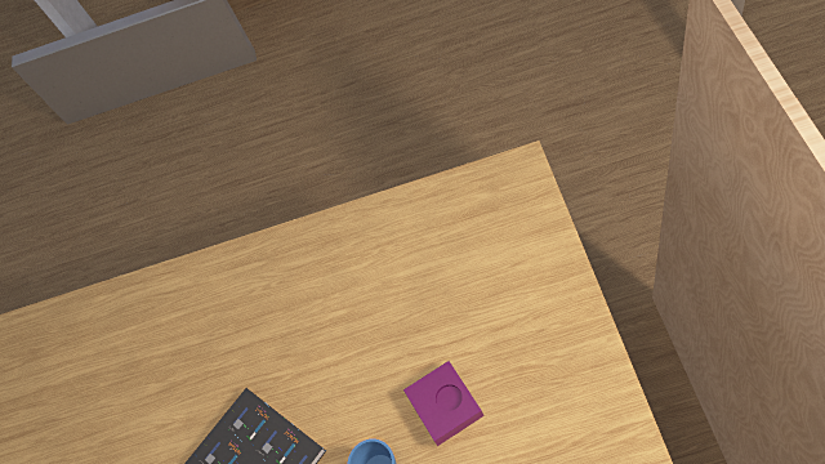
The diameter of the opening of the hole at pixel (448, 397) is 38 mm.
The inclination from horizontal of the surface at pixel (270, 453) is 0 degrees.
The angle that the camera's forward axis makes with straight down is 32 degrees.
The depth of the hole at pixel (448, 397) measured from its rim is 7 mm.
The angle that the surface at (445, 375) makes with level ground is 0 degrees.
